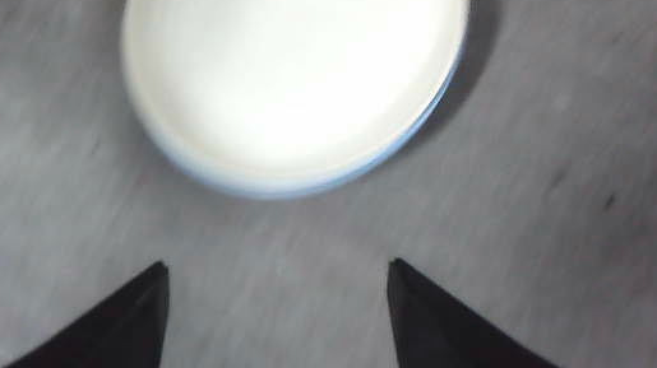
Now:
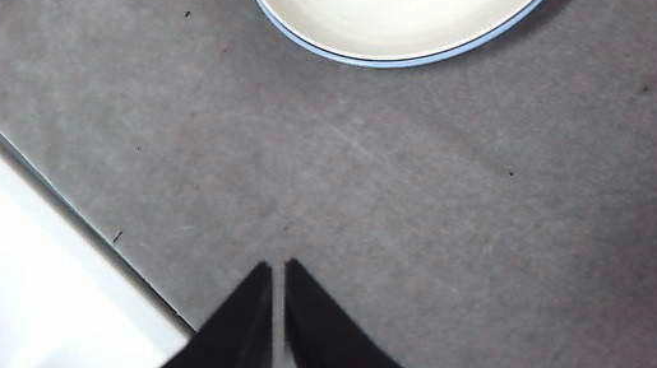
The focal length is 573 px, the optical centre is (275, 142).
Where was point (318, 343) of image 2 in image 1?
on the gripper
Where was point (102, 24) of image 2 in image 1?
[11, 170]
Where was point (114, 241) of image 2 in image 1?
out of view
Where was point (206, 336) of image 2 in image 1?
on the gripper
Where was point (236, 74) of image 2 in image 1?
[151, 204]
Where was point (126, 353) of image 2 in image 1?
out of view
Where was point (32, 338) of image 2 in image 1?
out of view
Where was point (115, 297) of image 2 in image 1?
out of view
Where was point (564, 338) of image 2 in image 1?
out of view
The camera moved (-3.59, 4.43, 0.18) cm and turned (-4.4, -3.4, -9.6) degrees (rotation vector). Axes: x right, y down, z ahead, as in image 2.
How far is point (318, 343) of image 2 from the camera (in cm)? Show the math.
Match in image 1: it moves with the camera, so can't triangulate
Estimated depth: about 8.6 cm
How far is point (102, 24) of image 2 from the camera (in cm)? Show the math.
Match in image 1: (11, 170)
Lens distortion: small
With the camera's turn undone = (11, 170) rotated by (4.4, 3.4, 9.6) degrees = (53, 85)
Disparity in y = 85 - 24 = 61 px
Pixels from centre = 85 - 142 = -57 px
Depth = (focal length * move down - pixels from centre * move ahead) / disparity = (573 * 4.43 - (-57) * 0.18) / 61 = (2538.39 - (-10.26)) / 61 = 2548.65 / 61 = 41.8 cm
